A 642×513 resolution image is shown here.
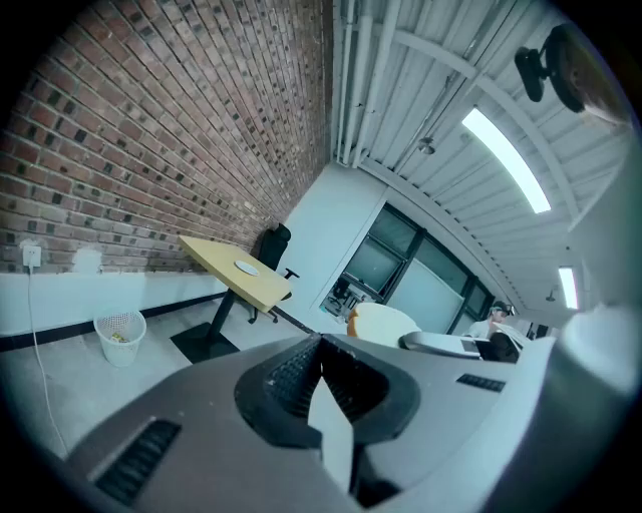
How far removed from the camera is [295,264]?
2.253 meters

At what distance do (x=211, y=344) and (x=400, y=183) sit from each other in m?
3.213

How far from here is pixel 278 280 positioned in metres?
1.056

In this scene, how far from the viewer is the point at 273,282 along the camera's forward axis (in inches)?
36.74

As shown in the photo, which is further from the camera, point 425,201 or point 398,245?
point 398,245

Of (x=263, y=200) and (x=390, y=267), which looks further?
(x=390, y=267)

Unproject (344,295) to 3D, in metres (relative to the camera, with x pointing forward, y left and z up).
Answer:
(2.603, -0.408, -0.670)

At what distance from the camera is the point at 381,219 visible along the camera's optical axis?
8.946 feet

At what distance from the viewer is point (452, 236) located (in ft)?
7.449

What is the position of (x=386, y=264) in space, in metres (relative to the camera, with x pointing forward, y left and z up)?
(2.611, -1.181, -0.124)

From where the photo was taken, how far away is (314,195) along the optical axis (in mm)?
2329

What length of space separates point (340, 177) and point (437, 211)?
1812 mm

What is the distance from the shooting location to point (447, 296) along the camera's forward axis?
2556mm

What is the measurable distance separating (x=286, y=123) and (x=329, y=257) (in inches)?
68.06

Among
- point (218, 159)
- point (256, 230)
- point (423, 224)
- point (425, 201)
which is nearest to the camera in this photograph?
point (218, 159)

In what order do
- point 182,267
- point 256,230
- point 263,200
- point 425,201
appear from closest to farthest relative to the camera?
point 182,267 < point 263,200 < point 256,230 < point 425,201

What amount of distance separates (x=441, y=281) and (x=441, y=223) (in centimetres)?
117.7

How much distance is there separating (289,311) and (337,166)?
2.515 meters

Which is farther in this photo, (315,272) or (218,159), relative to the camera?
(315,272)

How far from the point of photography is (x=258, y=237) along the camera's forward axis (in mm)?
1838

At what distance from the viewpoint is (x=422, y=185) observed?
211.6 centimetres

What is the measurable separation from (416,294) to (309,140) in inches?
118.35

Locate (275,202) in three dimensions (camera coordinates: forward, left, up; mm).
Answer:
(1715, 551, 653)
